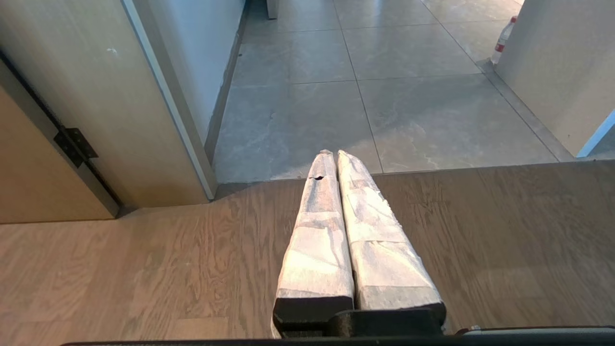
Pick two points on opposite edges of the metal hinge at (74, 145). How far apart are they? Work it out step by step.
Actual size ≈ 6.0 cm
Edge pixels: (65, 153), (85, 138)
Size in pixels = √((85 - 65)² + (153 - 138)²) = 25 px
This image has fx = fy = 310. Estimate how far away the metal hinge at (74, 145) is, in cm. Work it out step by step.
Distance = focal length × actual size / size in pixels = 310 × 6.0 / 25 = 74.4 cm
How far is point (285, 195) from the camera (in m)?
0.989
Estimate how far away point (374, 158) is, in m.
1.087
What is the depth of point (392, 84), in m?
1.415
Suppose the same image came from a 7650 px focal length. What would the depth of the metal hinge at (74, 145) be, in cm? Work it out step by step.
Distance = focal length × actual size / size in pixels = 7650 × 6.0 / 25 = 1836.0 cm
